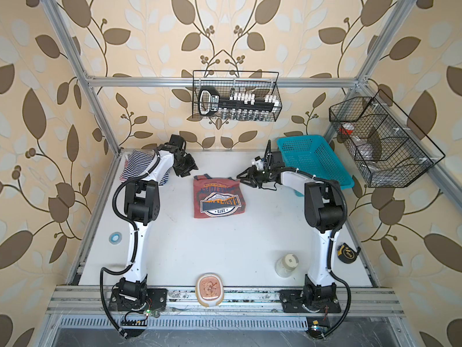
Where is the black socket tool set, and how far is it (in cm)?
(238, 106), 84.5 cm
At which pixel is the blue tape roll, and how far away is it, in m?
(116, 237), 0.903 m
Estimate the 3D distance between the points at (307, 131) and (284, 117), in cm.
18.3
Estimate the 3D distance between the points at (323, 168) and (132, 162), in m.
0.995
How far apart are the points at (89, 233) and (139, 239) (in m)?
0.476
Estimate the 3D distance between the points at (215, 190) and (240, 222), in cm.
18.4
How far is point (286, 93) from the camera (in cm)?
99.1
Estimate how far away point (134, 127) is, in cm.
114.6
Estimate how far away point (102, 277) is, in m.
0.768
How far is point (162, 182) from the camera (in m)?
1.037
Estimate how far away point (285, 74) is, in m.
0.924
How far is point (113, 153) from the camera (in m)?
1.255
